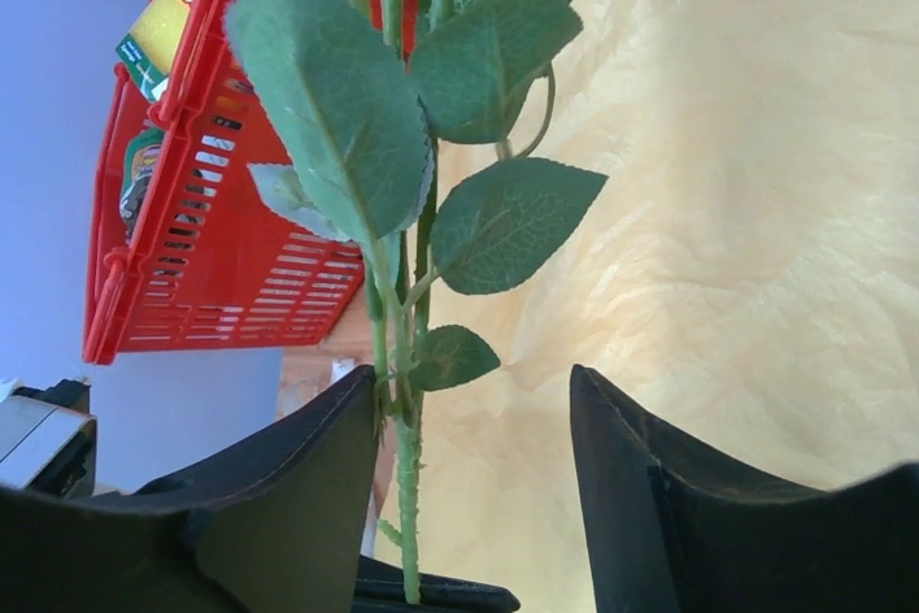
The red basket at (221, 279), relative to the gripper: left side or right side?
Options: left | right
left
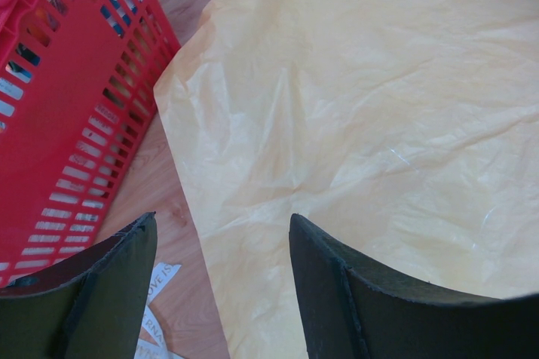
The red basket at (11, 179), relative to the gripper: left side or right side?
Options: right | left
left
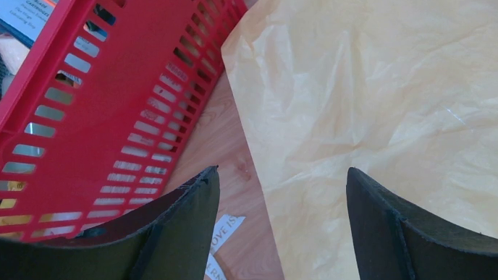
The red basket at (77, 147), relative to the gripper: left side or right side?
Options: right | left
left
